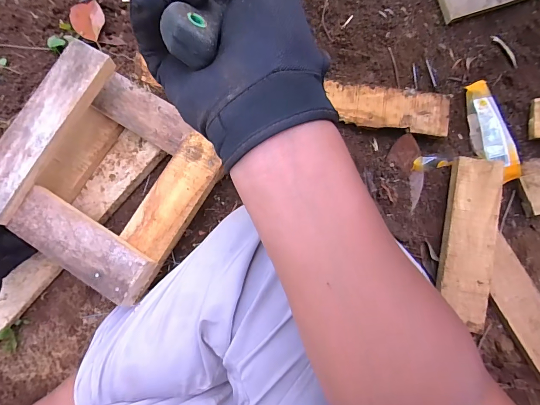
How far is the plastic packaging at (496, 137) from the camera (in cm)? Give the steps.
Edges: (465, 86), (509, 181)
Physical size ≈ 16.3 cm
Size in the image = √((509 − 465)² + (181 − 86)²) = 105 px
Focal length ≈ 330 px
Depth = focal length × physical size ÷ size in the image = 330 × 16.3 ÷ 105 = 51.2 cm
